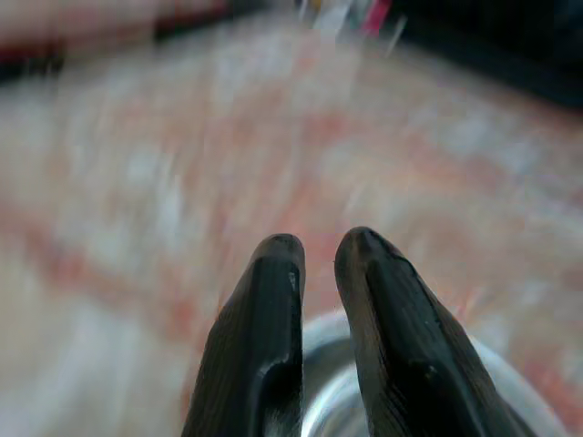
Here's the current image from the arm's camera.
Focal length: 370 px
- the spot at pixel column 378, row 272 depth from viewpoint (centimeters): 7.3
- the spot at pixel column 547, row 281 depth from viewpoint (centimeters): 31.8
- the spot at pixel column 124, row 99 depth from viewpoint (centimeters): 37.5
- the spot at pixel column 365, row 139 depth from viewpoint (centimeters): 42.3
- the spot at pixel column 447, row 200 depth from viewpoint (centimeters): 37.3
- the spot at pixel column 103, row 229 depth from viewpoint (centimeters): 25.5
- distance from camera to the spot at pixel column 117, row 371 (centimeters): 19.3
